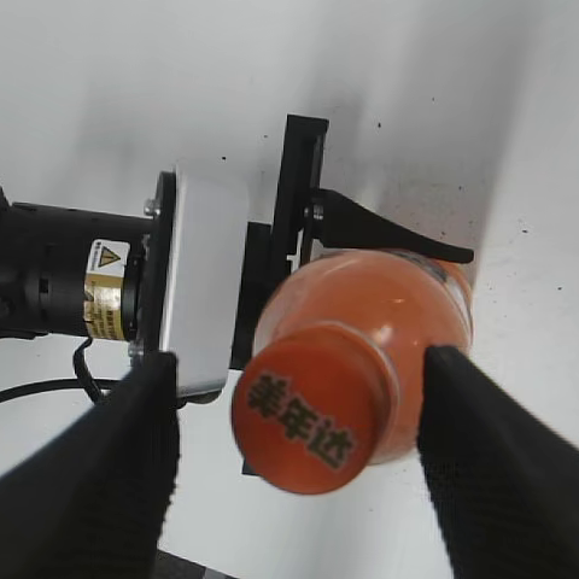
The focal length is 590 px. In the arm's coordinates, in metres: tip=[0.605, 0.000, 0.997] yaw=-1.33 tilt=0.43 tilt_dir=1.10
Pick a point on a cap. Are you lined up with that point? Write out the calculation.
Cap: pixel (311, 413)
Going straight down, the gripper lands at: (301, 391)
Error right in the picture ~ 0.007 m
Error up in the picture ~ 0.001 m
Picture right, in the arm's axes = (cos(yaw), sin(yaw)) = (cos(-1.33), sin(-1.33)) = (0.238, -0.971)
Picture up, in the arm's axes = (-sin(yaw), cos(yaw)) = (0.971, 0.238)
Move = error right * picture right + error up * picture up = 0.007 * (0.238, -0.971) + 0.001 * (0.971, 0.238) = (0.003, -0.007) m
Goal = tip + move = (0.605, 0.000) + (0.003, -0.007) = (0.608, -0.007) m
Distance to move = sqrt(0.003**2 + (-0.007)**2) = 0.008 m
Lined up (within 0.02 m)? 0.008 < 0.02, so yes
